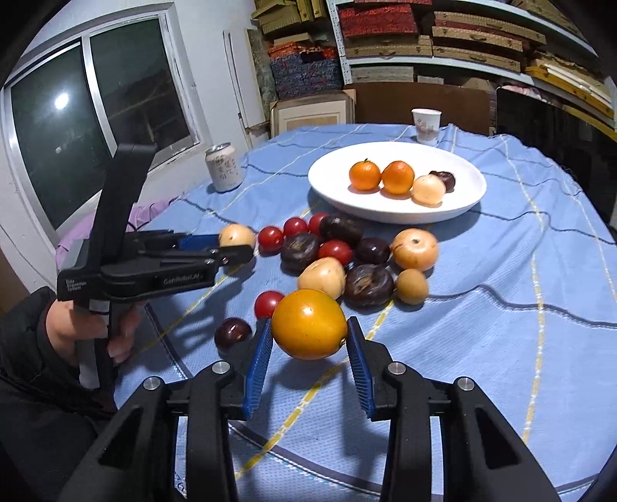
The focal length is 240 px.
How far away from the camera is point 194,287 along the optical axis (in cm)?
15.3

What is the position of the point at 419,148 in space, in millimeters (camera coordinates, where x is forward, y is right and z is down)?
(362, 198, -207)

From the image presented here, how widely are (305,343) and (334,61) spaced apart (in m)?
1.73

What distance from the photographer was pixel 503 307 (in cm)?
14.9

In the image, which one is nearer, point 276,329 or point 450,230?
point 276,329

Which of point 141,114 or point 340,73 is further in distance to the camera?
point 340,73

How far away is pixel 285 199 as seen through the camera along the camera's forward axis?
0.35 metres

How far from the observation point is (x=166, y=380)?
0.15m

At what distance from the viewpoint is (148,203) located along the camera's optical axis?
3.594ft

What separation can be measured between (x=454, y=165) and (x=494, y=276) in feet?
0.76

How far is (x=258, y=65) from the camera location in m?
1.28

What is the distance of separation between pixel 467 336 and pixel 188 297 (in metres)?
0.26

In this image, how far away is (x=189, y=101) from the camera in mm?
1102

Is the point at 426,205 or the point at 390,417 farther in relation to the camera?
the point at 426,205

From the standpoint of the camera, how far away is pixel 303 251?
0.741 feet

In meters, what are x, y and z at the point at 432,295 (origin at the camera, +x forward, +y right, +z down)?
(0.182, 0.104, 0.028)

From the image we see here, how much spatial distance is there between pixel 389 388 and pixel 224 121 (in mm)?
1688

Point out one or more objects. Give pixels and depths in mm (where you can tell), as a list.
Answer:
- white dish (472, 192)
- orange fruit (308, 323): 109 mm
